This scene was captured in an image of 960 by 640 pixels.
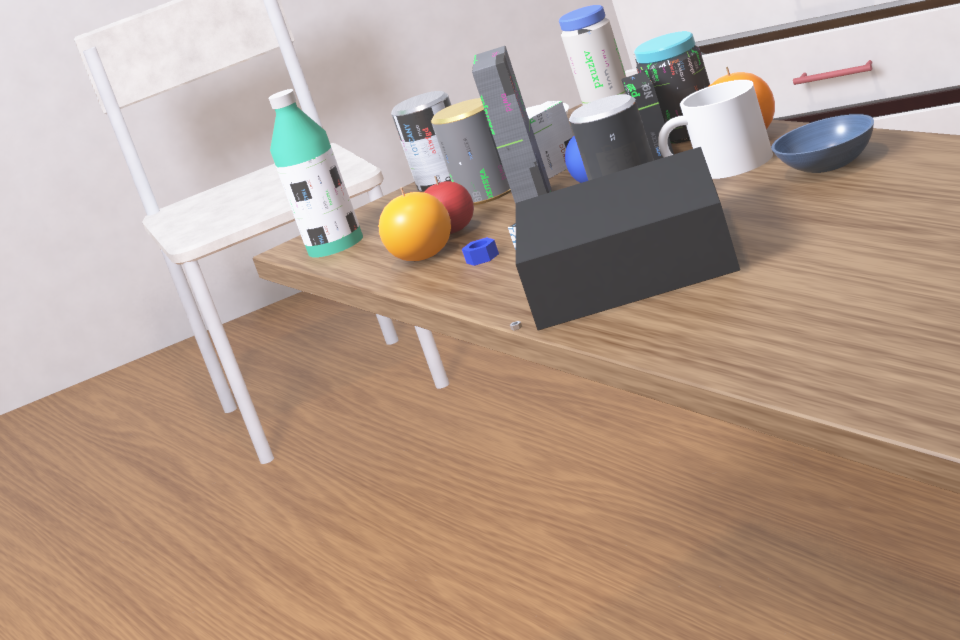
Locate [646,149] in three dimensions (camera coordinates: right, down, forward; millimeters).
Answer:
(178, -183, 2123)

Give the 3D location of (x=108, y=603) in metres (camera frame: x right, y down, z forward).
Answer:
(-0.652, 0.498, 3.477)

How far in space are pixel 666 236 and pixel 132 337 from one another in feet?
10.291

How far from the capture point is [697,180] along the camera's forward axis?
74.85 inches

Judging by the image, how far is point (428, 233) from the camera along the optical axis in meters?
2.161

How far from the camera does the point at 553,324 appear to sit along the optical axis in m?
1.860

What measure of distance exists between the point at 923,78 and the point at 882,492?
27.96 inches

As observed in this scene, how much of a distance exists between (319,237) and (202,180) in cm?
248.8

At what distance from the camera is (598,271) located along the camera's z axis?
6.042ft

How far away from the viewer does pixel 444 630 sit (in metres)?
2.978

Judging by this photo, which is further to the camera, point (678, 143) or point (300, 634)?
point (300, 634)

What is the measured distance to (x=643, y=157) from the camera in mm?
2118

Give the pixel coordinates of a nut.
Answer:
(480, 251)

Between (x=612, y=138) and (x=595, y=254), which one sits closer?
(x=595, y=254)

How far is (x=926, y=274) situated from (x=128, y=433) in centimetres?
287.6

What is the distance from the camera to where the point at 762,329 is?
1.686 meters

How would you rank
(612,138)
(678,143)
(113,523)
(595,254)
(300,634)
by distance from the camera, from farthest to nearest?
(113,523) > (300,634) > (678,143) > (612,138) > (595,254)

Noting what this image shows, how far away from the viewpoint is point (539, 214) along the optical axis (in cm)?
196.4
